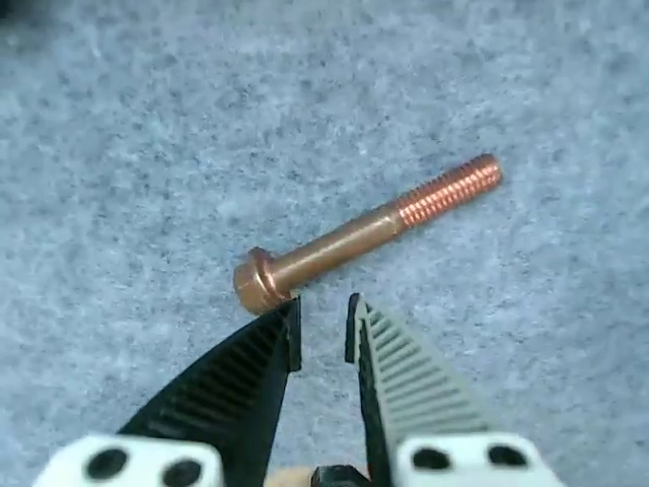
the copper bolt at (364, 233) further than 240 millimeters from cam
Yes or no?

No

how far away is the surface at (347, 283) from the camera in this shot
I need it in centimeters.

13.3 centimeters

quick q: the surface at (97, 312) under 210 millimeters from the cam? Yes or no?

Yes

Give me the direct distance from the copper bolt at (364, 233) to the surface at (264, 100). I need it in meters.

0.042 meters

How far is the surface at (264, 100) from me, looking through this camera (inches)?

4.4 inches

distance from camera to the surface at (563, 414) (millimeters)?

153 millimeters

